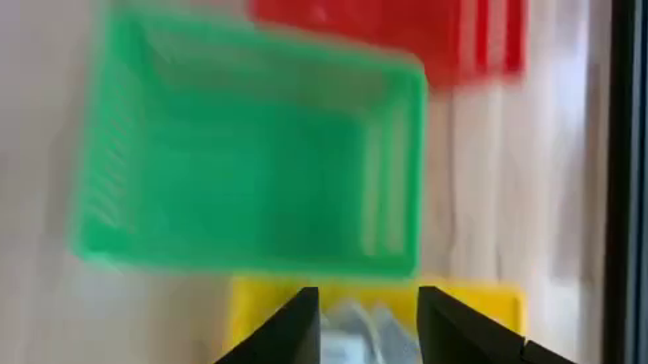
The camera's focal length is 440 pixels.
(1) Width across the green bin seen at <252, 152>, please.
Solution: about 15.2 centimeters
